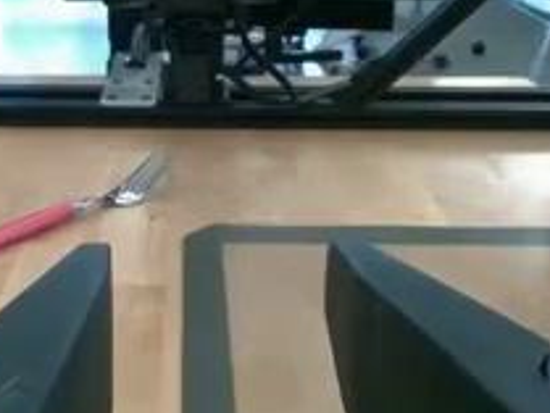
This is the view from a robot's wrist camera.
From the lens, pixel [175, 195] is about 0.624 m away.
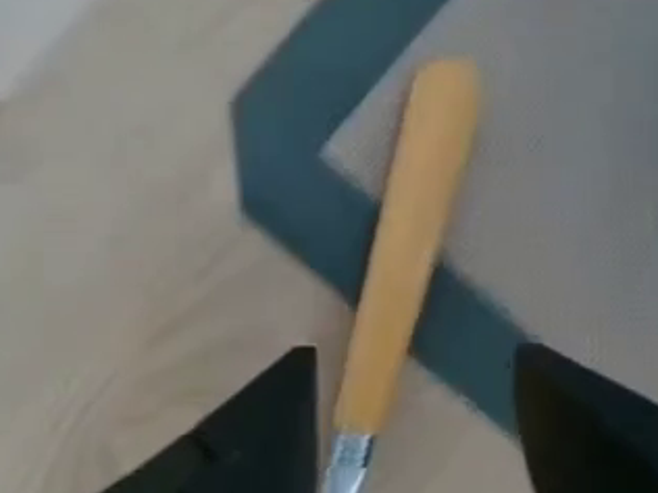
From the lens, pixel [284, 313] is about 0.178 m away.
